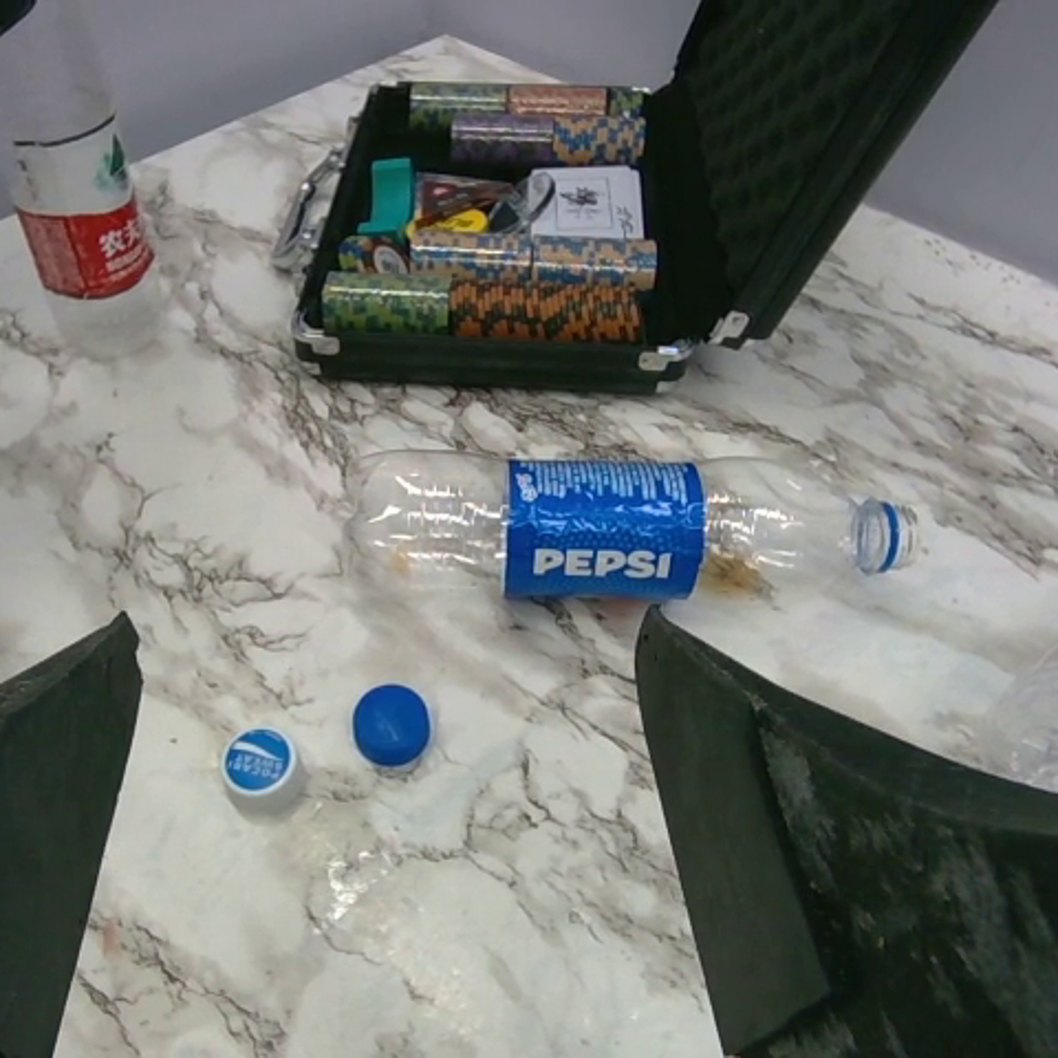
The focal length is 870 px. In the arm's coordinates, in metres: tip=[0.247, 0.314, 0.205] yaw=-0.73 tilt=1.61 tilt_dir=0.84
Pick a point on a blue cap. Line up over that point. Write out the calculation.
Blue cap: at (393, 721)
Where the gripper would land: (412, 968)
Error right in the image ≈ -0.007 m
Error up in the image ≈ 0.084 m
Image right, in the arm's axes = (cos(yaw), sin(yaw)) = (cos(-0.73), sin(-0.73)) = (0.745, -0.667)
Image up, in the arm's axes = (-sin(yaw), cos(yaw)) = (0.667, 0.745)
Move = error right · image right + error up · image up = -0.007 · (0.745, -0.667) + 0.084 · (0.667, 0.745) = (0.051, 0.067) m
Target = tip + move = (0.247, 0.314) + (0.051, 0.067) = (0.298, 0.381) m
Distance to move = √(0.051² + 0.067²) = 0.084 m
Lined up already (within 0.02 m)? 0.084 ≥ 0.02, so no
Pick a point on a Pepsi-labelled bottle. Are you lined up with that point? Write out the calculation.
Pepsi-labelled bottle: at (534, 527)
Where the gripper would land: (412, 968)
Error right in the image ≈ 0.048 m
Error up in the image ≈ 0.143 m
Image right, in the arm's axes = (cos(yaw), sin(yaw)) = (cos(-0.73), sin(-0.73)) = (0.745, -0.667)
Image up, in the arm's axes = (-sin(yaw), cos(yaw)) = (0.667, 0.745)
Move = error right · image right + error up · image up = 0.048 · (0.745, -0.667) + 0.143 · (0.667, 0.745) = (0.131, 0.075) m
Target = tip + move = (0.247, 0.314) + (0.131, 0.075) = (0.378, 0.389) m
Distance to move = √(0.131² + 0.075²) = 0.151 m
Lined up (within 0.02 m)? 0.151 ≥ 0.02, so no
